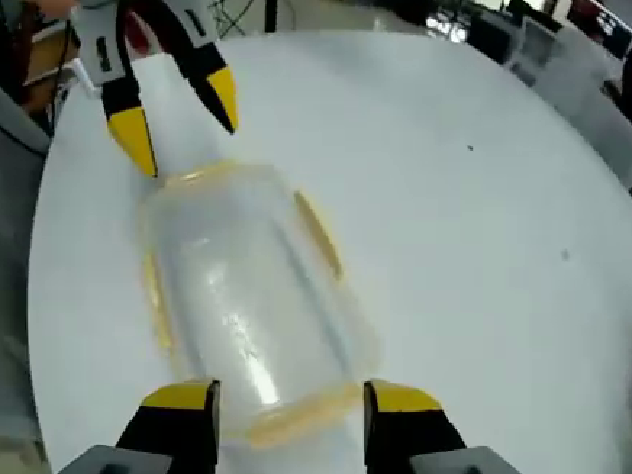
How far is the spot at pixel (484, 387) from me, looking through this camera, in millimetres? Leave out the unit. 211
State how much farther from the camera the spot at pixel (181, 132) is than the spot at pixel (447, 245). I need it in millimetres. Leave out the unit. 54
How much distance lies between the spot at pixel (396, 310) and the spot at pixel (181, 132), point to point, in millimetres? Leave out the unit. 319
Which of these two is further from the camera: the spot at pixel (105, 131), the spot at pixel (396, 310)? spot at pixel (105, 131)
